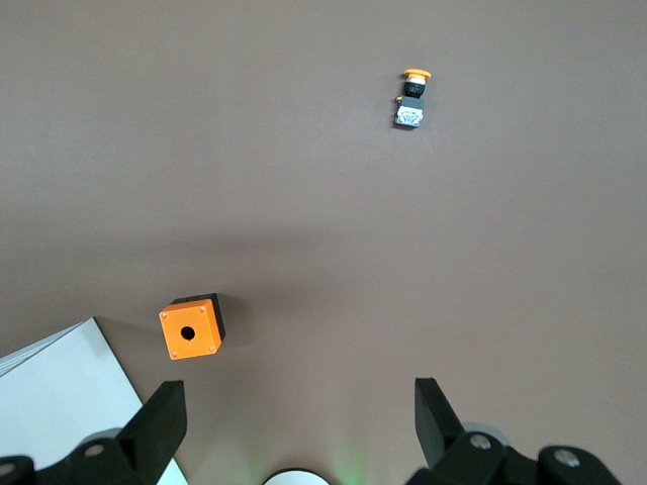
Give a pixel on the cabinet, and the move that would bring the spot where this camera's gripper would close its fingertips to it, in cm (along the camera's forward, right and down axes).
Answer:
(61,389), offset (35.5, -34.4, 13.5)

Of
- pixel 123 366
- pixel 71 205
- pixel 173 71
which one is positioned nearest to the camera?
pixel 173 71

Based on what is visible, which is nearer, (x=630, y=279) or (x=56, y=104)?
(x=56, y=104)

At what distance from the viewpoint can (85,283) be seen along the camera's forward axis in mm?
635

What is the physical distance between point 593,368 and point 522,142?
1.327 feet

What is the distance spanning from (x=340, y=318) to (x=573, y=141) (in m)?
0.453

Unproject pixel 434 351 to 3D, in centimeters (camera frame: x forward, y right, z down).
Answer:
(65.5, 18.2, 18.0)

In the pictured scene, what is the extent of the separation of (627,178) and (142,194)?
29.69 inches

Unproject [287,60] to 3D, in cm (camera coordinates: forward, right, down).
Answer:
(57.0, -5.6, -27.0)

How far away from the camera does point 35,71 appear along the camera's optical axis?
0.575 m

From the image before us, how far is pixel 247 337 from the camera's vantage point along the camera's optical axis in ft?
2.140

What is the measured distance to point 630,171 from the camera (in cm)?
59.7

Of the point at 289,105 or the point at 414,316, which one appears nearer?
the point at 289,105

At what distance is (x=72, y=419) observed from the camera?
516 mm

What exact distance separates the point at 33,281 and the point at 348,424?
22.80 inches

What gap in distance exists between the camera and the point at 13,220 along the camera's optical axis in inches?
24.26

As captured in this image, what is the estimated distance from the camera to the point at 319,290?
63.6 cm

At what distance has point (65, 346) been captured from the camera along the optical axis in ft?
1.824
